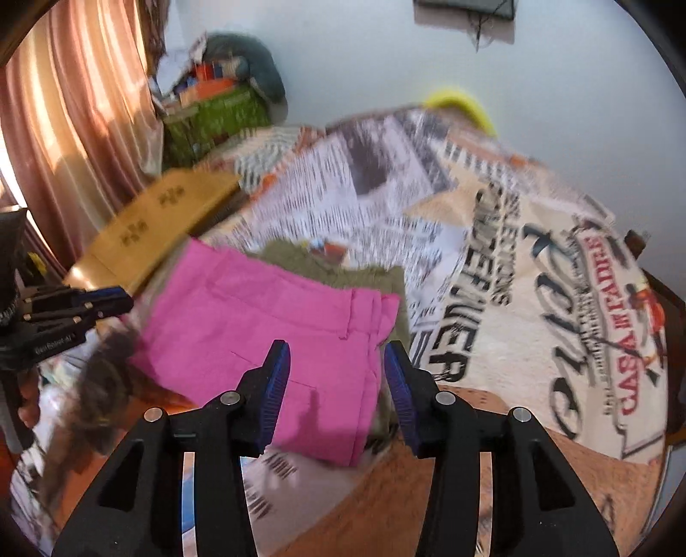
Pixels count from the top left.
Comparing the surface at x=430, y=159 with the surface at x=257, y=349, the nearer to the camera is the surface at x=257, y=349.
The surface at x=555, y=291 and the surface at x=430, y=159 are 26cm apart.
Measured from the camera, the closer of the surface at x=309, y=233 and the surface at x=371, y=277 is the surface at x=371, y=277.
